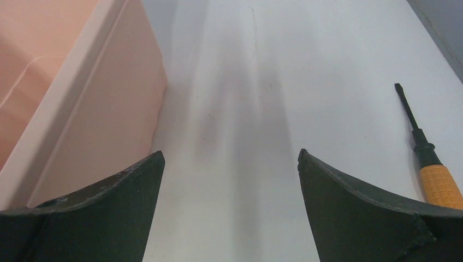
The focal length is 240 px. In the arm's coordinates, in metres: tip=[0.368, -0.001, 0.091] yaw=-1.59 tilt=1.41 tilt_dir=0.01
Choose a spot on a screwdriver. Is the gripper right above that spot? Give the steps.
Screwdriver: at (439, 185)
Going straight down, the gripper lands at: (243, 192)
Error right in the picture ≈ 0.165 m
Error up in the picture ≈ -0.003 m
Picture right, in the arm's axes = (cos(yaw), sin(yaw)) = (cos(-1.59), sin(-1.59)) = (-0.019, -1.000)
Picture up, in the arm's axes = (-sin(yaw), cos(yaw)) = (1.000, -0.019)
Move = error right × picture right + error up × picture up = 0.165 × (-0.019, -1.000) + (-0.003) × (1.000, -0.019) = (-0.006, -0.165) m
Target = tip + move = (0.368, -0.001) + (-0.006, -0.165) = (0.362, -0.166) m
Distance to move = √((-0.006)² + (-0.165)²) = 0.165 m
Lined up (within 0.02 m)? 0.165 ≥ 0.02, so no
